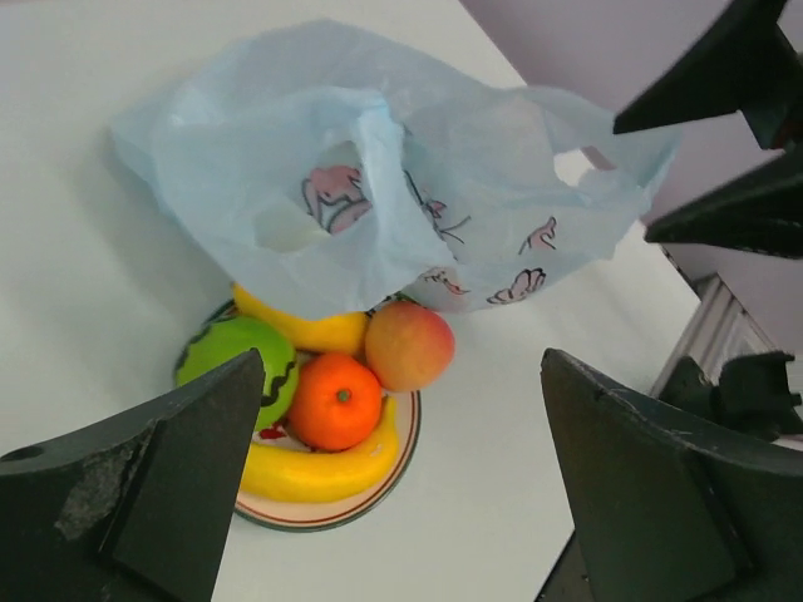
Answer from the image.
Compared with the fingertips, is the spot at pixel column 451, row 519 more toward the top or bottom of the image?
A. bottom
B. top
A
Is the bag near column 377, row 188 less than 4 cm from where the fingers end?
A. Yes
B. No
B
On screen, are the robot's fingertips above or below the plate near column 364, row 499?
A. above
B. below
A
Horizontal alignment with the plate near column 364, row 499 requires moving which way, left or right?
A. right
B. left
B
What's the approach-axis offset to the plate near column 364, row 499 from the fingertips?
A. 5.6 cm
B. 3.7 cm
B
